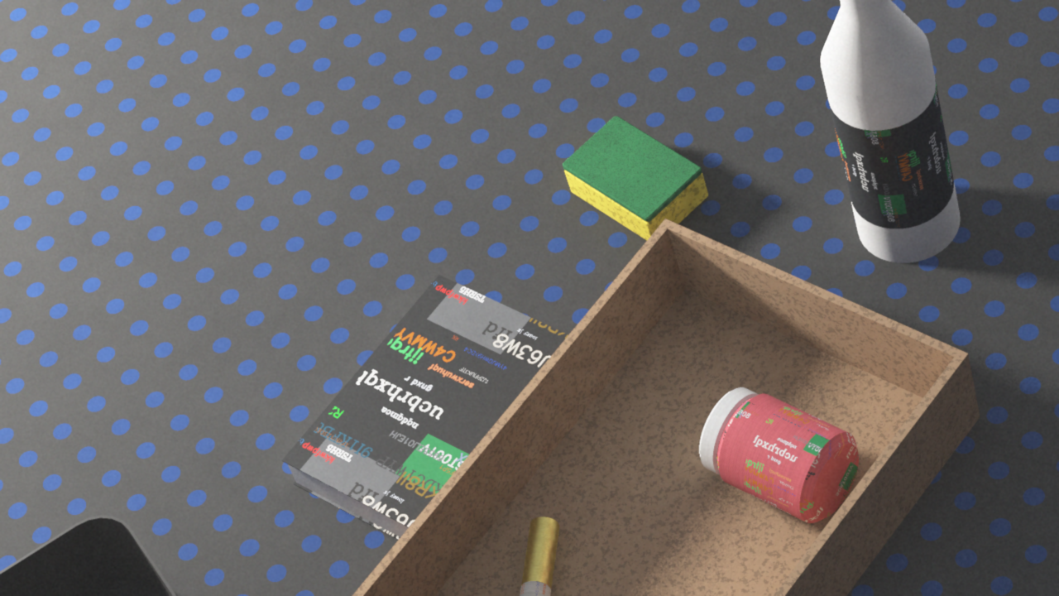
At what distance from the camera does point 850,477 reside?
7.027 feet

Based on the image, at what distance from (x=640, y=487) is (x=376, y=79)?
1.586 ft

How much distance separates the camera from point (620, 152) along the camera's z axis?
2.36 meters

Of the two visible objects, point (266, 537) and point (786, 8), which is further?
point (786, 8)

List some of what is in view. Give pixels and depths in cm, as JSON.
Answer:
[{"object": "sponge", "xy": [634, 178], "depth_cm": 233.9}, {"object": "battery", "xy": [540, 557], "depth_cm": 215.8}]

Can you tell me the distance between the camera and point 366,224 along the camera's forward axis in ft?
7.93

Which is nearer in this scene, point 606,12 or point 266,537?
point 266,537

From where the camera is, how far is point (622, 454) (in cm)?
222.3

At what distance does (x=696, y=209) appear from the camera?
2.35 m

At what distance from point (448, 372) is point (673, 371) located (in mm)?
164

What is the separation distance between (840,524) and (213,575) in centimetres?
47.4

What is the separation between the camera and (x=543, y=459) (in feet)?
7.32

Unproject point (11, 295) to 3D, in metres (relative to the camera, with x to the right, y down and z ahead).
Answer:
(-0.410, -0.002, 2.454)

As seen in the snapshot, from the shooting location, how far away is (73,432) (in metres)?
2.35

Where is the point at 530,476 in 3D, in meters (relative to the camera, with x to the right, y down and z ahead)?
(0.001, 0.128, 2.226)

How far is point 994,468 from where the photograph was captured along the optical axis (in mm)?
2148

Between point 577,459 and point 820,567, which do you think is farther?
point 577,459

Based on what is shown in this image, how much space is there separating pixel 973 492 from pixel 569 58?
1.785 feet
